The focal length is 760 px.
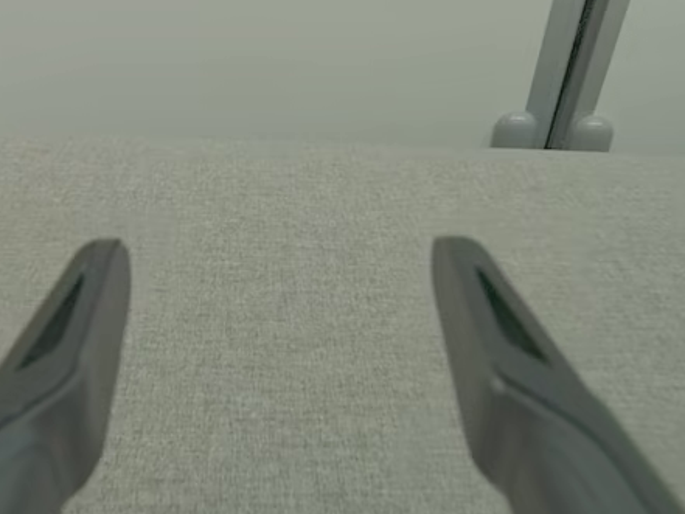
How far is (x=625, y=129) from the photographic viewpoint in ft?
2.450

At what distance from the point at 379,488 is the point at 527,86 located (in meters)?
0.577

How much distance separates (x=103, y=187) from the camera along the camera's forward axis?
32.8cm

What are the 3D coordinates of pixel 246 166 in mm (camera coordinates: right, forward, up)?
(-45, 357, 42)

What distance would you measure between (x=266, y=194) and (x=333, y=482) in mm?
158

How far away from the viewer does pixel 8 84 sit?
26.26 inches

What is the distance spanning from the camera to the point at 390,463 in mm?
212

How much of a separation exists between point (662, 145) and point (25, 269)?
2.164ft

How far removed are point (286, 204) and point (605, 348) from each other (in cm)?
14.0

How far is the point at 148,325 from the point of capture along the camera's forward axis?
0.250 metres

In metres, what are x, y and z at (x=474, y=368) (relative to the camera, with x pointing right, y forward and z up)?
(0.015, 0.090, -0.013)

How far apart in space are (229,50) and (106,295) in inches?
23.96

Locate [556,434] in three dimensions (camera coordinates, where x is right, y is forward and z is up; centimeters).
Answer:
(2.1, 7.6, -1.7)

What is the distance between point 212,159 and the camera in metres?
0.365

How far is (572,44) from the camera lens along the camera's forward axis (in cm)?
69.6

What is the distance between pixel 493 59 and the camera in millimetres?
694

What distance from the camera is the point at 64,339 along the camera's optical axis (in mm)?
84
